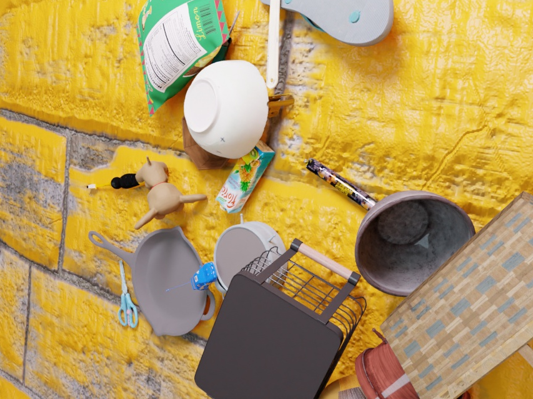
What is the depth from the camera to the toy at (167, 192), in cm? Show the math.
Opposite edges: (134, 228), (206, 196)
Physical size across the line of sight ≈ 13.9 cm
Size in the image = sqrt((206 - 134)^2 + (228 - 196)^2) = 79 px
Focal length ≈ 570 px
Depth = focal length * physical size / size in the image = 570 * 13.9 / 79 = 100.3 cm
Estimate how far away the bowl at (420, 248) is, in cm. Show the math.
Opposite edges: (367, 281), (453, 202)
Physical size across the line of sight ≈ 14.7 cm
Size in the image = sqrt((453 - 367)^2 + (281 - 202)^2) = 117 px
Depth = focal length * physical size / size in the image = 570 * 14.7 / 117 = 71.6 cm
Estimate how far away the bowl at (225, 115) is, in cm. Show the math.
Opposite edges: (227, 60), (227, 159)
Physical size across the line of sight ≈ 15.0 cm
Size in the image = 159 - 60 = 99 px
Depth = focal length * physical size / size in the image = 570 * 15.0 / 99 = 86.4 cm
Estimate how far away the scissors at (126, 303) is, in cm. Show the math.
Opposite edges: (122, 260), (122, 325)
Physical size across the line of sight ≈ 13.0 cm
Size in the image = 325 - 260 = 65 px
Depth = focal length * physical size / size in the image = 570 * 13.0 / 65 = 114.0 cm
